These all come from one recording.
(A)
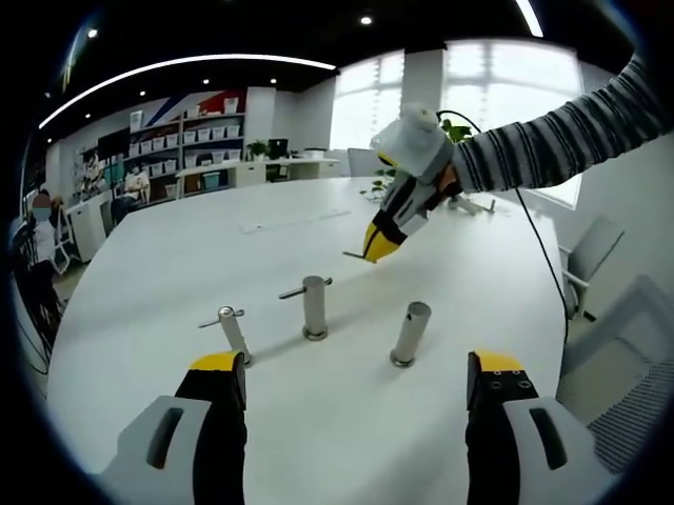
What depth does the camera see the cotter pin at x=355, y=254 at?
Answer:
0.39 meters
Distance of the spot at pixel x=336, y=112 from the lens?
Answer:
3.76 meters
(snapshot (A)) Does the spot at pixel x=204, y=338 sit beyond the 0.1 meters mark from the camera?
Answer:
yes
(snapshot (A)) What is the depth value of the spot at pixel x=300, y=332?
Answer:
0.22 meters
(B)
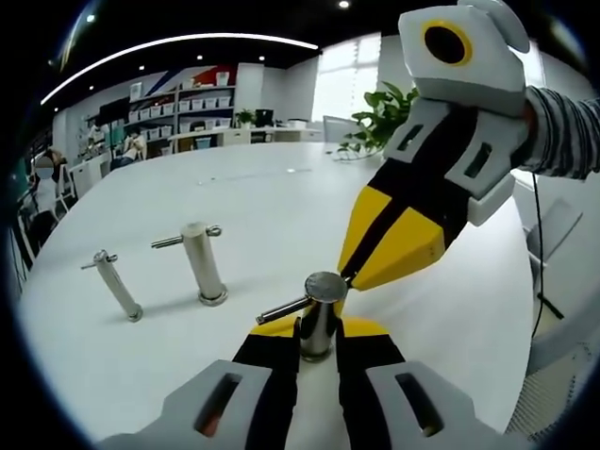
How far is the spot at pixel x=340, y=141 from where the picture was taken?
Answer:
1.31 meters
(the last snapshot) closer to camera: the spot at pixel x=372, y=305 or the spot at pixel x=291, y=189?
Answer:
the spot at pixel x=372, y=305
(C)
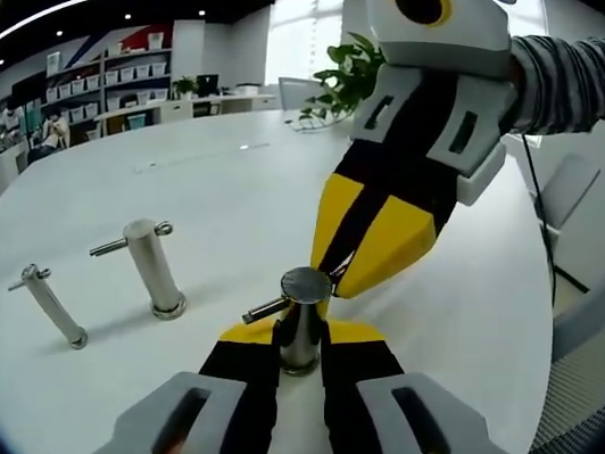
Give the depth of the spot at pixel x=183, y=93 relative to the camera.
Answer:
2.58 meters
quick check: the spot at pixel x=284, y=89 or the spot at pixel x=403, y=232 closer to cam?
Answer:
the spot at pixel x=403, y=232
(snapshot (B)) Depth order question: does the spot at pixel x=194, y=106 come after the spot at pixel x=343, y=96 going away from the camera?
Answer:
yes
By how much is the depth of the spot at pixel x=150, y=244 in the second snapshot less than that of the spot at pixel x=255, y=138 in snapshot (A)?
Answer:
4.12 meters
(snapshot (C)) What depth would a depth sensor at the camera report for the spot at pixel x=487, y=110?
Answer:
0.07 meters
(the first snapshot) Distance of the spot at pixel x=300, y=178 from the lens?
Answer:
3.55 meters
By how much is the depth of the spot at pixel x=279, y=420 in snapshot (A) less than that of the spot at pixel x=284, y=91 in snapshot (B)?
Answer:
4.60 meters
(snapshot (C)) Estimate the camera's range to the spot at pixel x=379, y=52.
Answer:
0.62 meters
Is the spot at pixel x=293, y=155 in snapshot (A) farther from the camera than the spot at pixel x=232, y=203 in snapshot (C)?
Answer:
yes
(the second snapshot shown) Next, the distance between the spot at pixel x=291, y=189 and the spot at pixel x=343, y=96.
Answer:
3.64 meters
